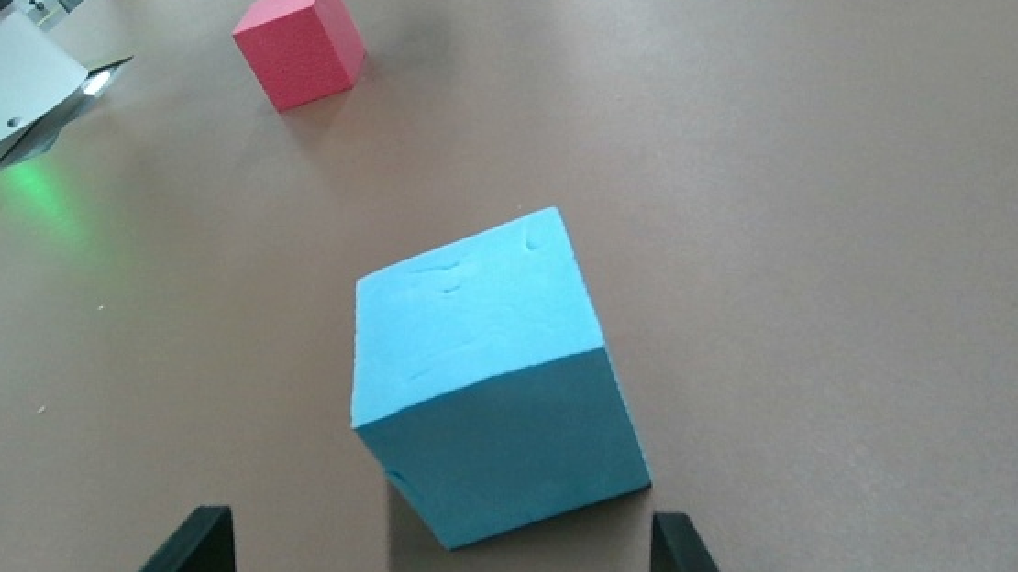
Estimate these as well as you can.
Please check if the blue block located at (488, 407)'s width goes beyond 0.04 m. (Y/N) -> Y
